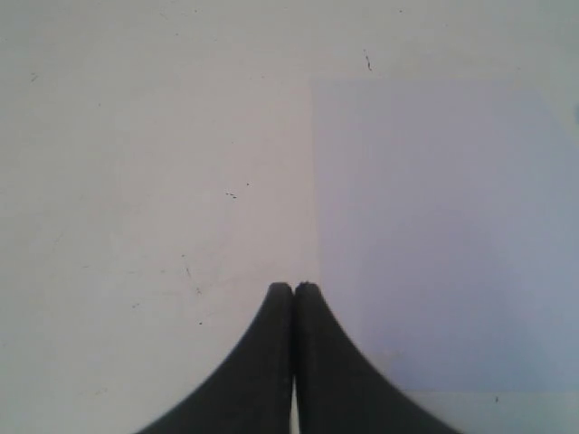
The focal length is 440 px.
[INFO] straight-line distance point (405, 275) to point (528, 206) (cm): 10.9
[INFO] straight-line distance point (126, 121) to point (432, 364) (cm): 28.6
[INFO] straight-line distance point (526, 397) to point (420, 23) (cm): 41.6
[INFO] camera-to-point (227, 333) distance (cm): 23.5
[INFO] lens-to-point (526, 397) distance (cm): 21.3
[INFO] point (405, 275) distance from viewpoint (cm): 25.9
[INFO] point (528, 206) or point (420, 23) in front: point (528, 206)
